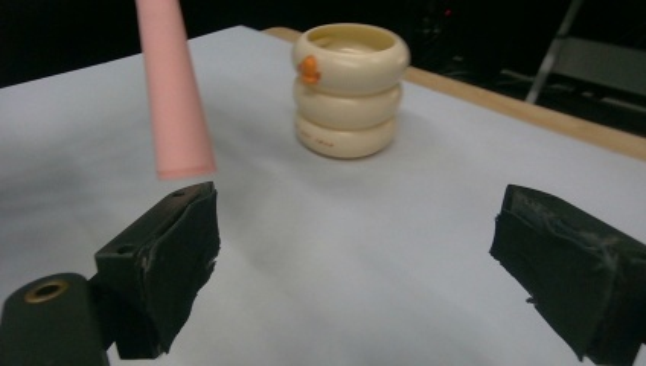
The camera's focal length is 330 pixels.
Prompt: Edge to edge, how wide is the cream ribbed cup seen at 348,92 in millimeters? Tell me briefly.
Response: Approximately 96 millimetres.

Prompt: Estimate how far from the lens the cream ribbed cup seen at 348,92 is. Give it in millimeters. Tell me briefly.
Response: 266 millimetres.

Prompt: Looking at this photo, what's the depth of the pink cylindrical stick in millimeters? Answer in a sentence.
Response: It's roughly 164 millimetres from the lens.

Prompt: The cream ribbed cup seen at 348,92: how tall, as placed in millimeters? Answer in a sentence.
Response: It stands 98 millimetres high.

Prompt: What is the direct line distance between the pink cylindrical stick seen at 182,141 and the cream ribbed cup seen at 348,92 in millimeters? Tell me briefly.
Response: Roughly 146 millimetres in a straight line.

